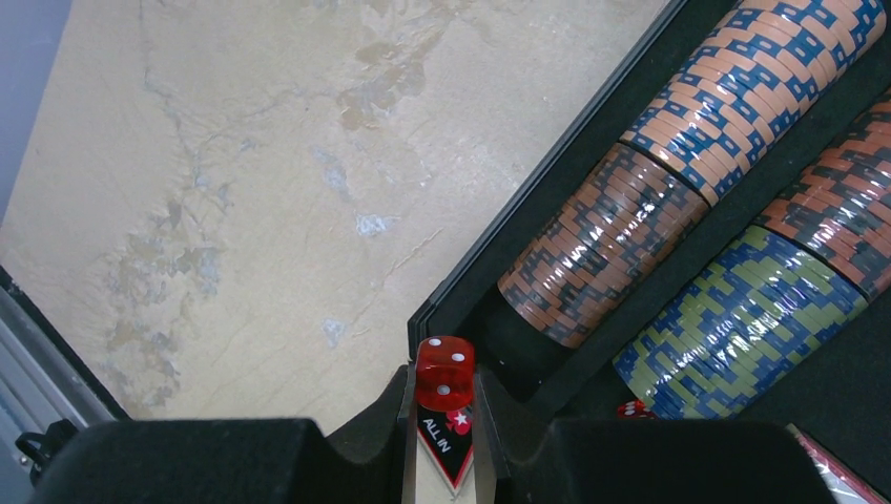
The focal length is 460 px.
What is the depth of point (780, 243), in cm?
13.5
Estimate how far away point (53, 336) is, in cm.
39.7
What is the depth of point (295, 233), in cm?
28.5
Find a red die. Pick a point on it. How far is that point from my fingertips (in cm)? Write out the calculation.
Where the fingertips would meet: pixel (446, 370), depth ≈ 14.6 cm
Red die: pixel (443, 387), depth ≈ 13.4 cm
Ahead = object depth - fingertip depth = 13.4 - 14.6 = -1.2 cm
Right of the fingertips ≈ -0.1 cm
Down from the fingertips ≈ 0.2 cm
Distance = √(ahead² + right² + down²) = √((-1.2)² + (-0.1)² + 0.2²) = 1.2 cm
